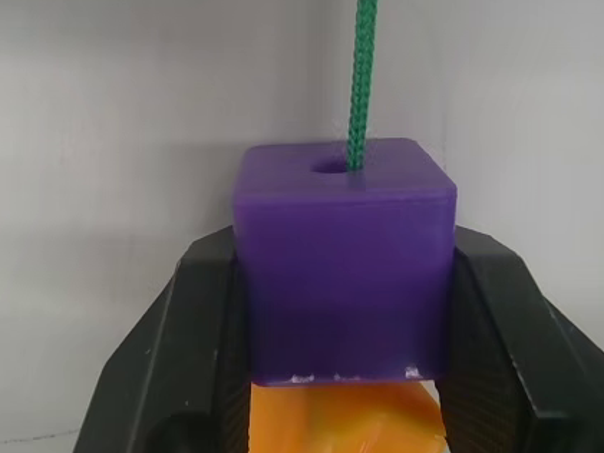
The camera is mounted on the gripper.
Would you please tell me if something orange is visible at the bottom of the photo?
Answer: Yes, there is.
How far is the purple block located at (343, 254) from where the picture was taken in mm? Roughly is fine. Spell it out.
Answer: Seventy-five millimetres.
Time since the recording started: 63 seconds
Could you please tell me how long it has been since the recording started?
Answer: It has been 63 seconds since the recording started.
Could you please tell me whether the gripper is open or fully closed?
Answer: The gripper's dark fingers are spread apart, so it is not fully closed.
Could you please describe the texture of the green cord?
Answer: The green cord has a braided, woven texture.
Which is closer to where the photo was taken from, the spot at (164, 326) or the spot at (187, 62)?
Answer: The spot at (164, 326).
